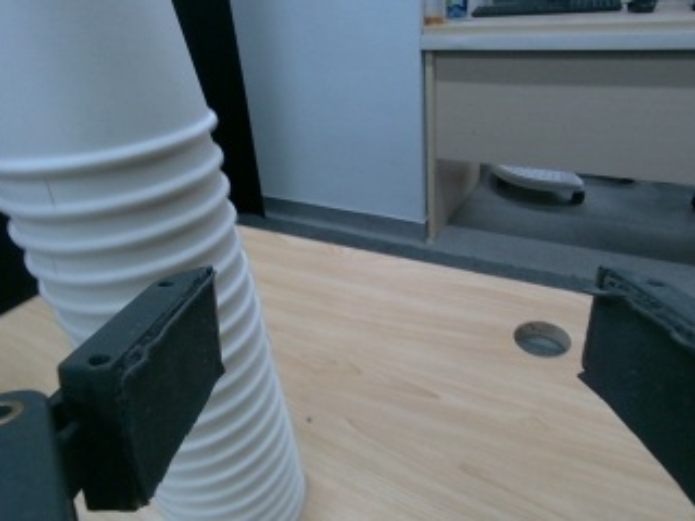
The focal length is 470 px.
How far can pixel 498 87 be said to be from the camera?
1.388 meters

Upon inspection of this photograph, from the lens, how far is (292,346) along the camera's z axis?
0.453 meters

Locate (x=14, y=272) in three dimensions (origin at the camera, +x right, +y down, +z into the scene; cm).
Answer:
(-91.8, 3.3, 132.1)

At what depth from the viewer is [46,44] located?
0.496 ft

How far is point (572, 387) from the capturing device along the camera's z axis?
376 millimetres

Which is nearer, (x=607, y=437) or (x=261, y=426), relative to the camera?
(x=261, y=426)

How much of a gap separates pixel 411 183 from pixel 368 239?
0.290 meters

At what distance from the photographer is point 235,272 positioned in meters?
0.214

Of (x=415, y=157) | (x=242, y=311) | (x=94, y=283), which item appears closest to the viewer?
(x=94, y=283)

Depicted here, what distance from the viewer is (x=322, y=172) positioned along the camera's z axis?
187.0 centimetres

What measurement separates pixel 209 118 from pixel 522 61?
1345mm

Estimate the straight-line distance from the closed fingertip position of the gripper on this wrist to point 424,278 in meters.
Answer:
0.422

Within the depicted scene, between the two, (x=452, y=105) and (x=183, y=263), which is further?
(x=452, y=105)

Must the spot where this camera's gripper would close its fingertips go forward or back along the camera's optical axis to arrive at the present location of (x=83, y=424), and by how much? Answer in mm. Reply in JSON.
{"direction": "back", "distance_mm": 48}

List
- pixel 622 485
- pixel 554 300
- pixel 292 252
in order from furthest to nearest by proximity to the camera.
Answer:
pixel 292 252 > pixel 554 300 > pixel 622 485

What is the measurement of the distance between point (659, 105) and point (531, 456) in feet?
4.053

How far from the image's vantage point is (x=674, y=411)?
0.234ft

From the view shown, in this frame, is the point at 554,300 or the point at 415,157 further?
the point at 415,157

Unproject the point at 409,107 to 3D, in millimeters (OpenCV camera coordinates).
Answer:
(204, -502, 1539)

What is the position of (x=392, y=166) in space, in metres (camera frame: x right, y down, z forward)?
(0.161, -0.339, 1.692)

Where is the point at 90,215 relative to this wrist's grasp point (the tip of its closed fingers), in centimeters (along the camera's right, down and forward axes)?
(-10.5, -2.2, 6.0)

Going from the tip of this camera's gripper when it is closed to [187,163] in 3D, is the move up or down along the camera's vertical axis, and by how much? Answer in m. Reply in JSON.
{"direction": "up", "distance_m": 0.045}

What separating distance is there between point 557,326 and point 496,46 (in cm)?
113.1

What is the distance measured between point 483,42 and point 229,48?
2.490 feet

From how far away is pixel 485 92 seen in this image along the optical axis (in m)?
1.415

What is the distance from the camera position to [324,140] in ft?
5.841

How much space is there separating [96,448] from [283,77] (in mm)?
1807
